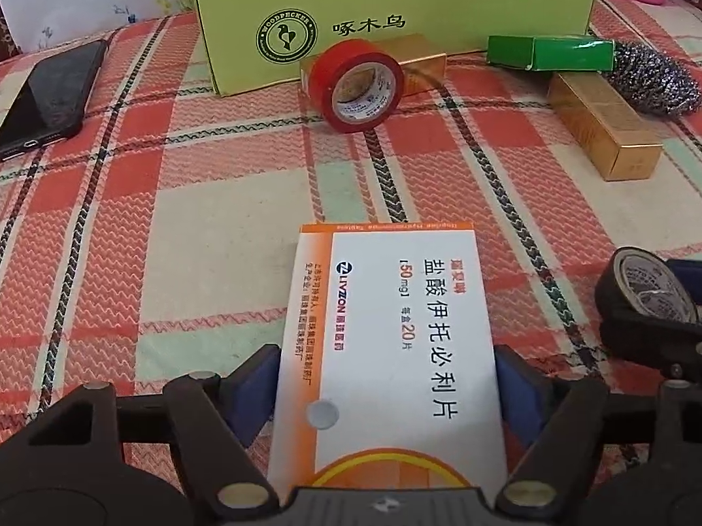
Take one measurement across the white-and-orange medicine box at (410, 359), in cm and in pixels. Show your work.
Real size ≈ 6.2 cm
Edges: (280, 358), (494, 361)
Size in pixels = √((494 − 280)² + (361 − 358)²) = 214 px
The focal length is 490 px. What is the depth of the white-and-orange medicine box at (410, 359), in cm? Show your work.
Distance from the camera = focal length × real size ÷ size in pixels = 490 × 6.2 ÷ 214 = 14.2 cm
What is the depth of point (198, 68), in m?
0.300
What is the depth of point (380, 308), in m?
0.148
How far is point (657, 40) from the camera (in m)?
0.354
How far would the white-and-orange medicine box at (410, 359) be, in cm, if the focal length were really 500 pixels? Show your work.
Distance from the camera = focal length × real size ÷ size in pixels = 500 × 6.2 ÷ 214 = 14.5 cm
